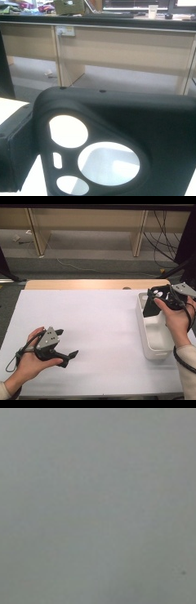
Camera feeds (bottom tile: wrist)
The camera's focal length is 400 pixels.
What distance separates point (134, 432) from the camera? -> Roughly 27.7 centimeters
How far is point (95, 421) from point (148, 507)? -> Roughly 8.5 centimeters
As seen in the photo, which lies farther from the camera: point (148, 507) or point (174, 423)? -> Point (174, 423)
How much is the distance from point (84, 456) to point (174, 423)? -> Roughly 7.1 centimeters
